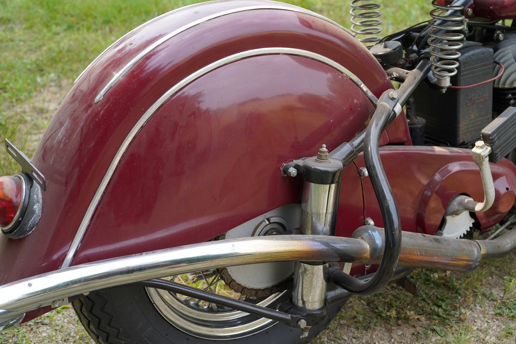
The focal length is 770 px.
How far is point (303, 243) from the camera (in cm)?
114.7
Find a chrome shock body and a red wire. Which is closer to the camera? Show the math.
Chrome shock body: at (314, 225), depth ≈ 122.0 cm
Red wire: at (483, 81), depth ≈ 146.7 cm
Compare the depths: 122.0 < 146.7
Closer: chrome shock body
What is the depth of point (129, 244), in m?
1.14
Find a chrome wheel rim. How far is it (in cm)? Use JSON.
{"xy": [210, 312], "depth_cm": 137.9}
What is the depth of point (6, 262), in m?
1.17
